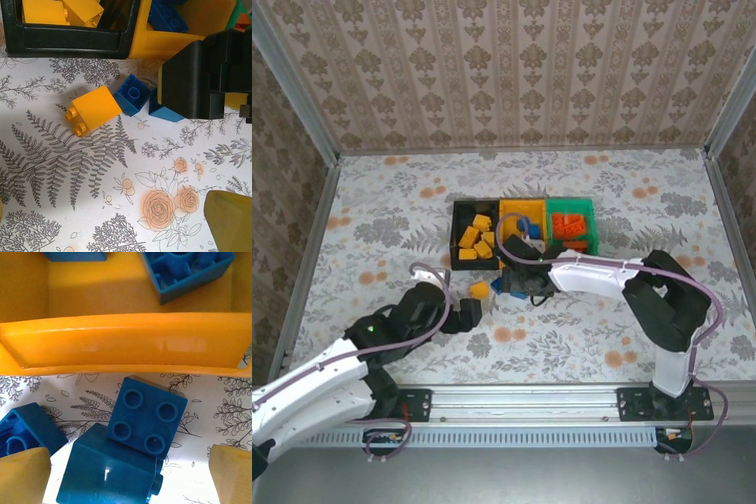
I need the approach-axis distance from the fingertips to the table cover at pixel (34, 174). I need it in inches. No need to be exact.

3 inches.

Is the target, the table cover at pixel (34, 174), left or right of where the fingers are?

Left.

